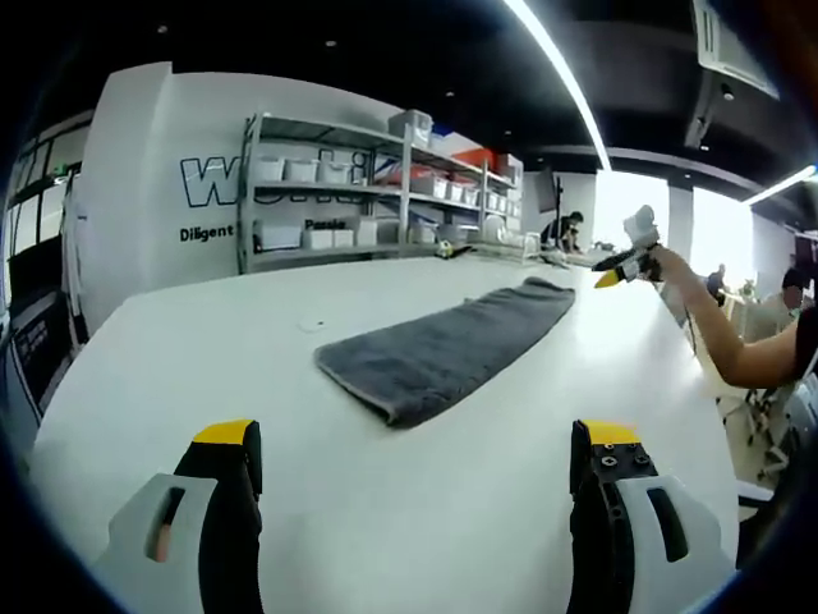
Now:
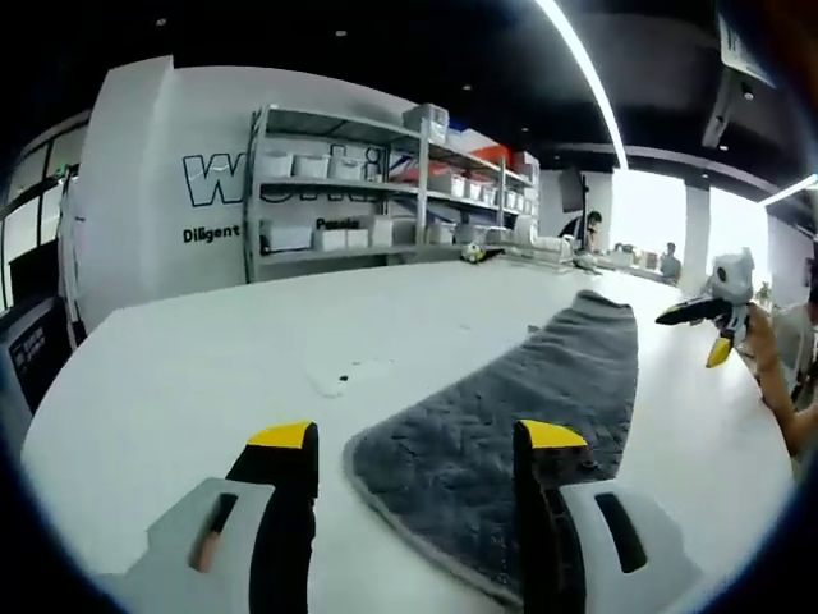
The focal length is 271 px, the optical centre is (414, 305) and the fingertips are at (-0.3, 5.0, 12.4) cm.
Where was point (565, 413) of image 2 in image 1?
[461, 347]
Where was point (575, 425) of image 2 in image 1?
[468, 351]
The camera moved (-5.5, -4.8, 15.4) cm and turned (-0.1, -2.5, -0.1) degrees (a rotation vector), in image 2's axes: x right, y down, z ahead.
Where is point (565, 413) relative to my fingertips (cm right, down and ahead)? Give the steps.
Same point in image 1: (461, 347)
Lens distortion: too large to triangulate
Depth by eye ≈ 20.7 cm
Right of the camera ≈ 14.0 cm
Down from the camera ≈ 9.9 cm
Offset = (right, down, depth) - fingertips = (14.0, 9.9, 20.7) - (-0.3, 5.0, 12.4) = (14.3, 4.9, 8.3) cm
Between the fingers? no
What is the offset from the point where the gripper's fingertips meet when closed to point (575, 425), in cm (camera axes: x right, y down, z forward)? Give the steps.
Same point in image 1: (468, 351)
Lens distortion: too large to triangulate
Depth by eye ≈ 19.0 cm
Right of the camera ≈ 14.2 cm
Down from the camera ≈ 10.5 cm
Offset = (right, down, depth) - fingertips = (14.2, 10.5, 19.0) - (-0.3, 5.0, 12.4) = (14.5, 5.5, 6.6) cm
Between the fingers? no
